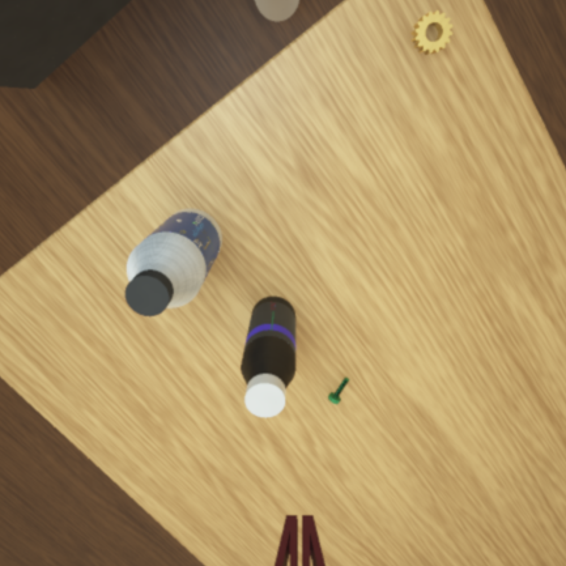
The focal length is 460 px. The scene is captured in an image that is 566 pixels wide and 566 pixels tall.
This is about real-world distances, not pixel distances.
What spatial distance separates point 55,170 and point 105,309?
29.16 inches

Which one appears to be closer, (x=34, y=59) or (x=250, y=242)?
(x=250, y=242)

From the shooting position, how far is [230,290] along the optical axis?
0.48 metres

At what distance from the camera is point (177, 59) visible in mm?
993

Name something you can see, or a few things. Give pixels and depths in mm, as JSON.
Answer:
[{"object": "bolt", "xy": [336, 395], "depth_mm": 507}, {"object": "bottle", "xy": [269, 356], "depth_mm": 370}, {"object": "gear", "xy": [441, 28], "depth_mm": 378}]

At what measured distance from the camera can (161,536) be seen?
1.48 m

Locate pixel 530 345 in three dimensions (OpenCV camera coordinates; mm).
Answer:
(263, 67, 490)

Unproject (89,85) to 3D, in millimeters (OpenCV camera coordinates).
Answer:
(-417, -425, 1015)

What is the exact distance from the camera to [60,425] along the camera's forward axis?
1.775 ft

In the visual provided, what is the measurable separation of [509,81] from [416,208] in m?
0.13

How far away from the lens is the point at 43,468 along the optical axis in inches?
54.84

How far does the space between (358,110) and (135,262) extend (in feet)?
0.77

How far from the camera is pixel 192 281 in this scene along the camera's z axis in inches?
13.79

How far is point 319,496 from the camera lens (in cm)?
57.0

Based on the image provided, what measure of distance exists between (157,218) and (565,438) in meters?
0.52

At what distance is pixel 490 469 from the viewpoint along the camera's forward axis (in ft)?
1.80
